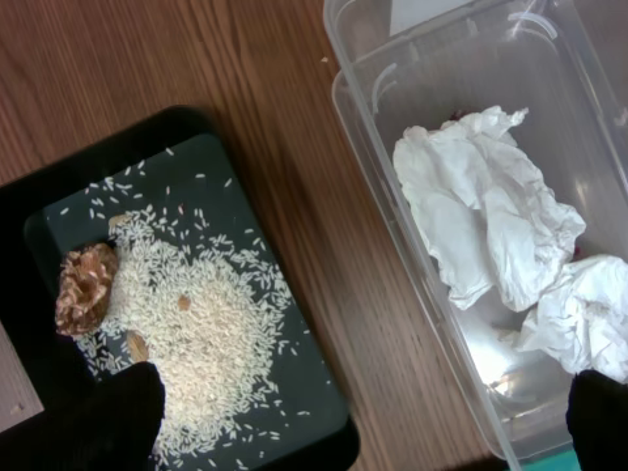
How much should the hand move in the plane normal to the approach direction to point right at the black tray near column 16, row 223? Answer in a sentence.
The gripper should go 26.0 cm to the left and 5.5 cm down.
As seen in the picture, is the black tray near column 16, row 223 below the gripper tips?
No.
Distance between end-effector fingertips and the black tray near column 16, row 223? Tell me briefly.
roughly 33.9 cm
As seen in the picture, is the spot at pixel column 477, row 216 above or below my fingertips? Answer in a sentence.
The spot at pixel column 477, row 216 appears above the fingertips in the picture.
